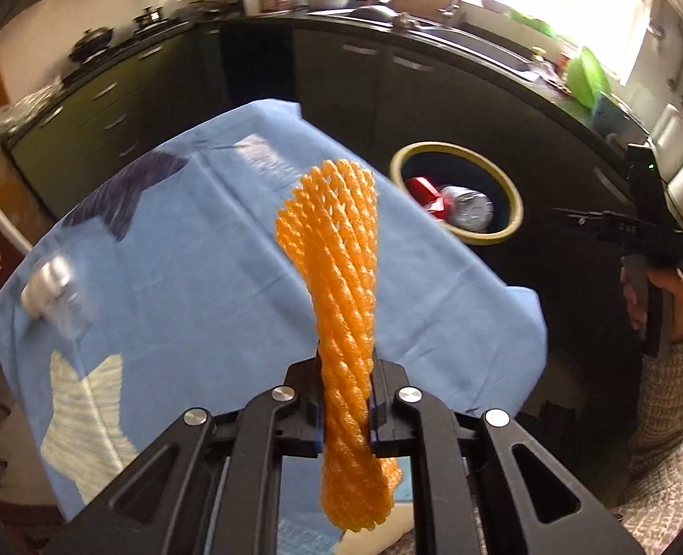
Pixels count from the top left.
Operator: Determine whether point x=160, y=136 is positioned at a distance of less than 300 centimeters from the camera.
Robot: yes
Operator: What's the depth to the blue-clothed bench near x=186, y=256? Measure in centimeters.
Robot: 27.3 centimeters
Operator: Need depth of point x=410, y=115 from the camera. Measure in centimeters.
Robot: 72.8 centimeters
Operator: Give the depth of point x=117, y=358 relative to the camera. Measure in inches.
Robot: 8.4 inches
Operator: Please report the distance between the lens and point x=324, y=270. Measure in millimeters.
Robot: 89 millimeters
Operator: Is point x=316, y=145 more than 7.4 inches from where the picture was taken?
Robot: yes
